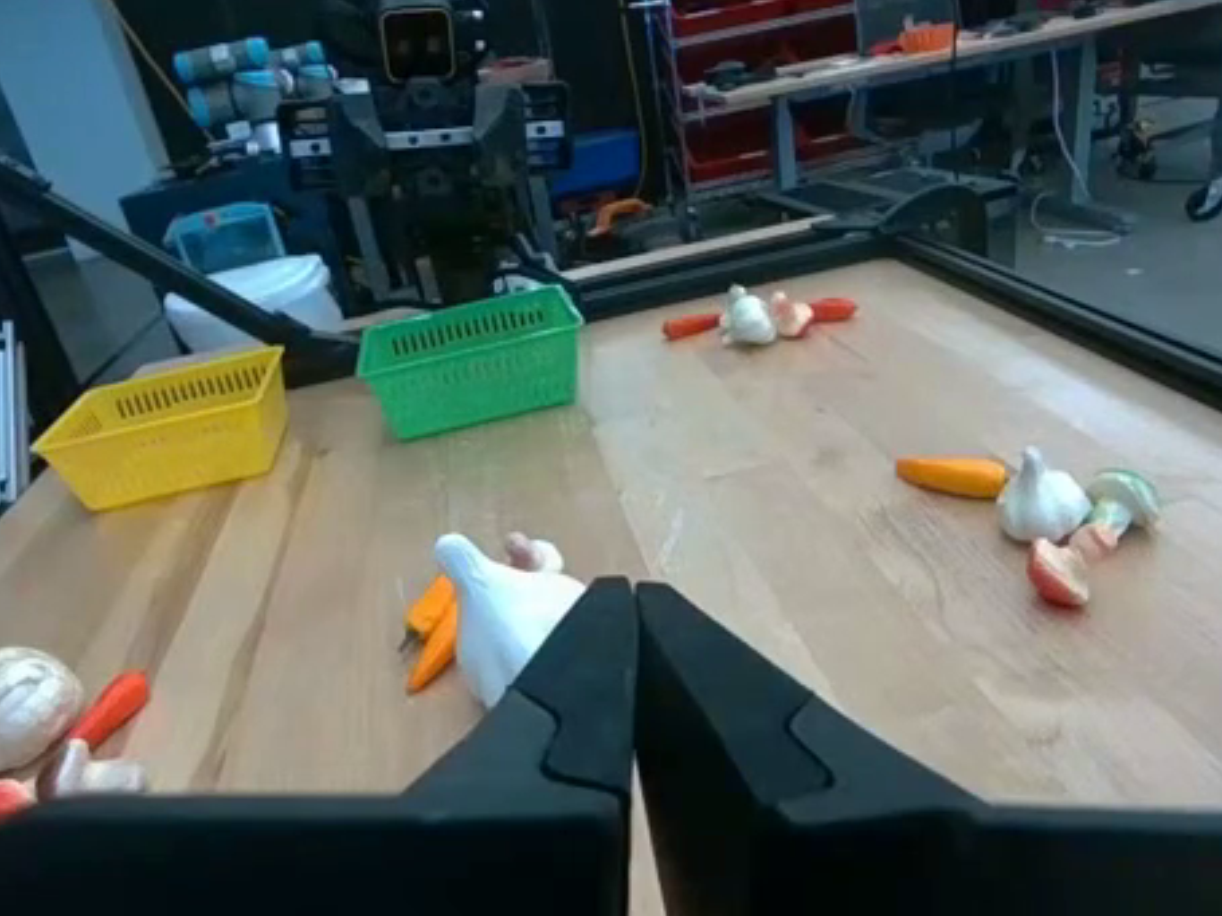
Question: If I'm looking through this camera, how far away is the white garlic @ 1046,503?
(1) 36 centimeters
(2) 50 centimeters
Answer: 1

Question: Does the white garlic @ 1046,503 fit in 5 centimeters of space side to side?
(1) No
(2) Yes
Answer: 2

